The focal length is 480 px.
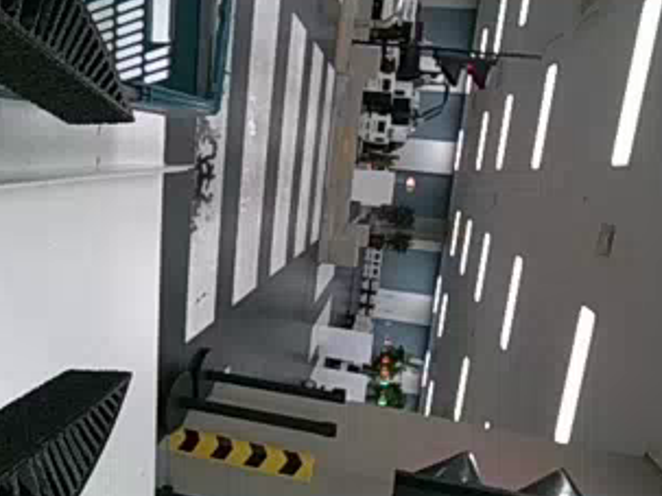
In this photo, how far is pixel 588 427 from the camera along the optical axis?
3.679 metres

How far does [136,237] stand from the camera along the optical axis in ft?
1.878

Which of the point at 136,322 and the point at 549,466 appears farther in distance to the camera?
the point at 549,466

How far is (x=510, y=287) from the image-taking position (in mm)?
6608

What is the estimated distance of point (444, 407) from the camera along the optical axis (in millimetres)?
9927

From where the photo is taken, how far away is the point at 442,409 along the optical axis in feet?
33.776

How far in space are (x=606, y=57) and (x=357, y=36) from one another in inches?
123.23

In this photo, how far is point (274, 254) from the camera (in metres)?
4.273

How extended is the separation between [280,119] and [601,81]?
2936 millimetres

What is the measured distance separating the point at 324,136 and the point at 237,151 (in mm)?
3109

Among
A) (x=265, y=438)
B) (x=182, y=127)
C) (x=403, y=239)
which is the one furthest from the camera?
(x=403, y=239)

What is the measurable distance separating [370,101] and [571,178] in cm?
482.5

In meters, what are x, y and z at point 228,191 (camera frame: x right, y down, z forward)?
(-0.642, -0.355, 2.922)

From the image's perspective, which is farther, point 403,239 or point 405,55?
point 403,239

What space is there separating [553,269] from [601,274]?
3.655 feet

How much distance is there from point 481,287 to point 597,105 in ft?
14.749

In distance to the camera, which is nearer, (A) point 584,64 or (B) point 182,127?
(B) point 182,127

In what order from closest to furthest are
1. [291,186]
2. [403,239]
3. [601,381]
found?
[601,381] < [291,186] < [403,239]

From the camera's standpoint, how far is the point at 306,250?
588.9cm

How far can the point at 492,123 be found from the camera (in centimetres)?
945.3

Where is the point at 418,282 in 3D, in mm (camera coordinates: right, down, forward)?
(2709, 1094, 15057)

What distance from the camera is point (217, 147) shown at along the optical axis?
8.784ft

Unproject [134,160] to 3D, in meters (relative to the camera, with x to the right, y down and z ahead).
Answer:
(-0.232, -0.103, 0.545)
